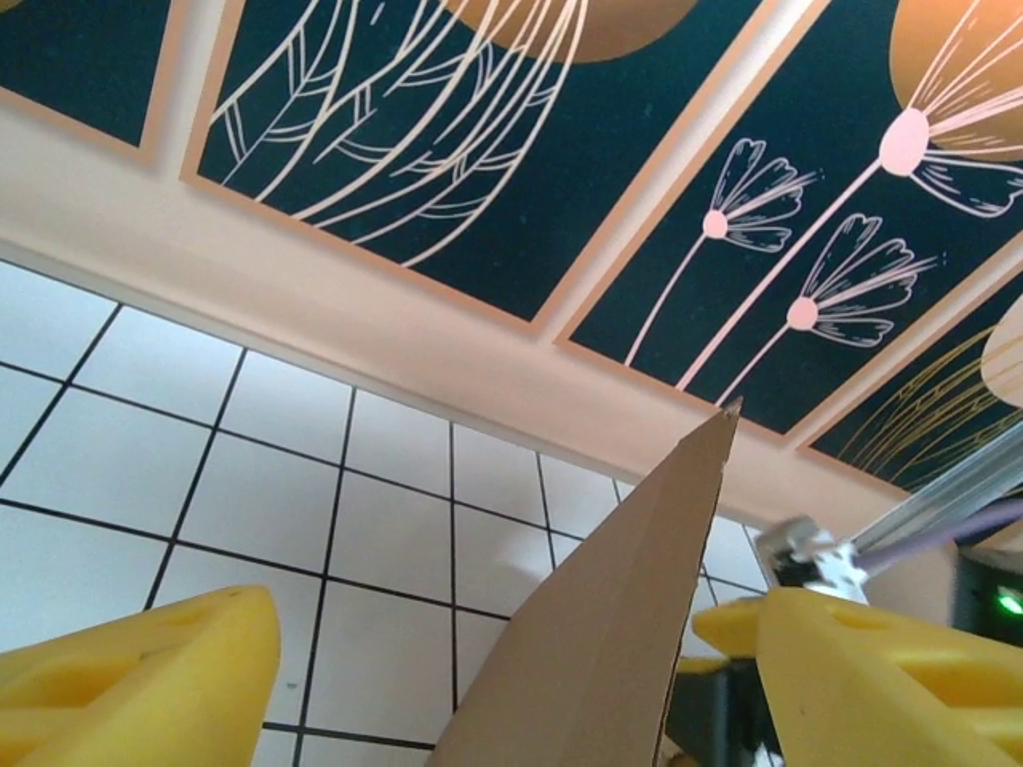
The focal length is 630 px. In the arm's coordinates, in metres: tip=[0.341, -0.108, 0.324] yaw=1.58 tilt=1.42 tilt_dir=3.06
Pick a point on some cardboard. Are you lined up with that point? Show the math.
Cardboard: at (595, 651)
Spot straight below the gripper: below the image
Offset right in the image ≈ 0.108 m
Offset up in the image ≈ 0.085 m
Image right, in the arm's axes = (cos(yaw), sin(yaw)) = (cos(1.58), sin(1.58)) = (-0.009, 1.000)
Image up, in the arm's axes = (-sin(yaw), cos(yaw)) = (-1.000, -0.009)
Move = offset right × image right + offset up × image up = 0.108 × (-0.009, 1.000) + 0.085 × (-1.000, -0.009) = (-0.086, 0.107) m
Target = tip + move = (0.341, -0.108) + (-0.086, 0.107) = (0.255, -0.001) m
Length of the move = √((-0.086)² + 0.107²) = 0.137 m
Lined up (within 0.02 m)? 0.137 ≥ 0.02, so no
